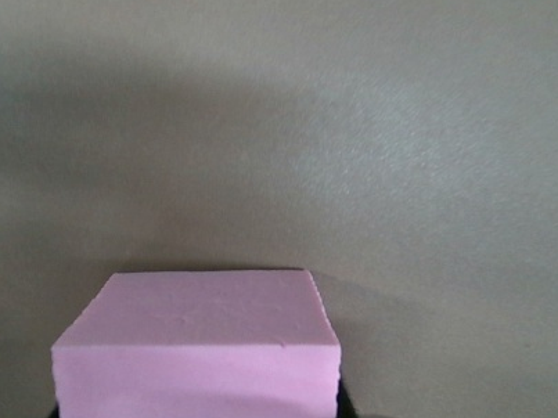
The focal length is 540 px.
The depth of the pink block at column 197, row 388 is 4.6 inches.
The surface at column 310, row 219 has a depth from the camera of 6.7 inches.
The straight-line distance between the surface at column 45, row 125 and the pink block at column 197, row 388 is 3.7 inches.
The surface at column 79, row 226 has a depth from the camera of 6.5 inches.
Of the surface at column 204, row 332 and the surface at column 335, row 278, the one nearer the lens is the surface at column 204, row 332.
The z-distance from the camera to the surface at column 387, row 366 is 7.1 inches.
Along the camera's viewing axis, the surface at column 35, row 205 is 6.4 inches out.
The surface at column 45, row 125 has a depth from the camera of 6.3 inches.
